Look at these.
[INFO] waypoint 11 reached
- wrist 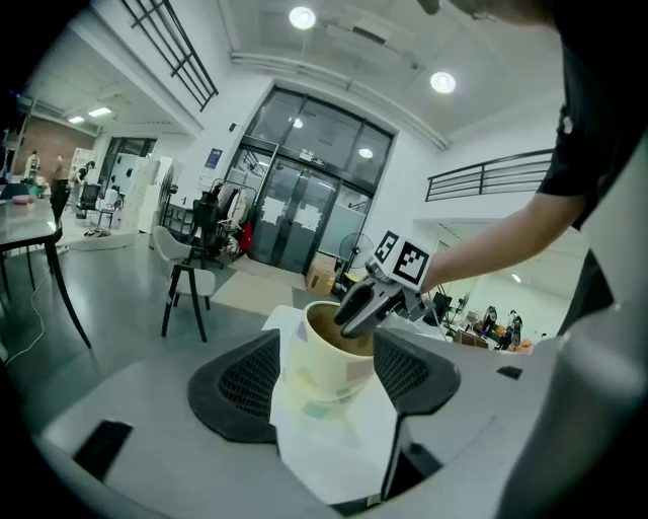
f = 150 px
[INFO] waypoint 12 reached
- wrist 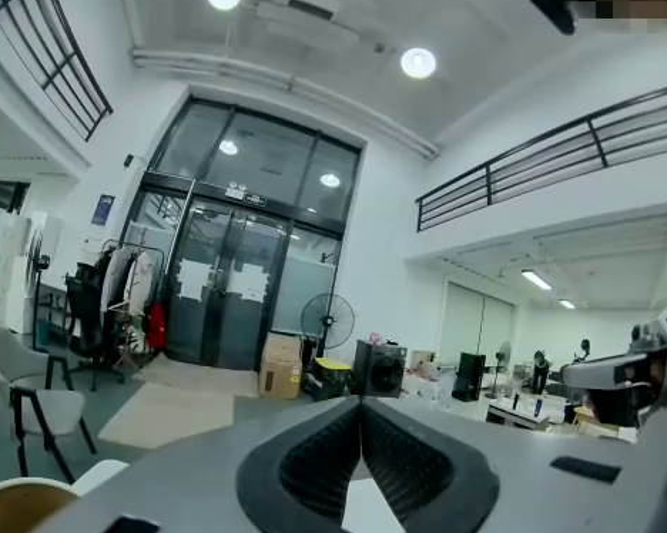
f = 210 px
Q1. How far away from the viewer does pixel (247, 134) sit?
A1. It's 3.55 m away.

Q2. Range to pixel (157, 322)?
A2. That's 2.34 m.

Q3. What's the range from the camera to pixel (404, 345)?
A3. Around 3.58 m.

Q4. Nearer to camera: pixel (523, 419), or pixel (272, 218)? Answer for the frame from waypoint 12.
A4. Pixel (523, 419) is in front.

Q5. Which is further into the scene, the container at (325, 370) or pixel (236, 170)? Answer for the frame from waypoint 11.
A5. I'd go with pixel (236, 170).

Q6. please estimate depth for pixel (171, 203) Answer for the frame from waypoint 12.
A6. That's 3.02 m.

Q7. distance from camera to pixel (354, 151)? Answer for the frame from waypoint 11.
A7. Maybe 3.37 m.

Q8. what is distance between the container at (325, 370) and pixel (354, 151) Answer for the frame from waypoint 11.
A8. Around 4.31 m.

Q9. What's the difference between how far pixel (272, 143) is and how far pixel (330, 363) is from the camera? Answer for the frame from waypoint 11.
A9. Approximately 2.72 m.

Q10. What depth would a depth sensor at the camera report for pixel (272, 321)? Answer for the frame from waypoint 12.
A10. Pixel (272, 321) sits about 3.23 m away.

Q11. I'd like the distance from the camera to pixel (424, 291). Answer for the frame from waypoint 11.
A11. Close to 0.24 m.

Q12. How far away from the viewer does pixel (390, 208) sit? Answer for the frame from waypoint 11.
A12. 3.52 m or so.

